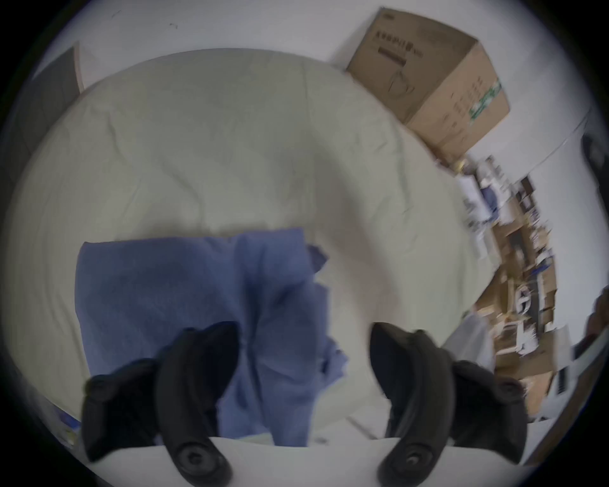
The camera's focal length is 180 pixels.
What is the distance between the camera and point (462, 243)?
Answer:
13.7 inches.
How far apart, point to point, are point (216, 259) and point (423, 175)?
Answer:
19.0 inches.
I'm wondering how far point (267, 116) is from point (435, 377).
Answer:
14.0 inches.
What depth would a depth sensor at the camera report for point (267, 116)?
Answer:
9.9 inches.
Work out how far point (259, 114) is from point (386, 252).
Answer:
11.8 inches.
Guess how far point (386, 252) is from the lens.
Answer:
9.1 inches.
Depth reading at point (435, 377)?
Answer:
1.7 inches.
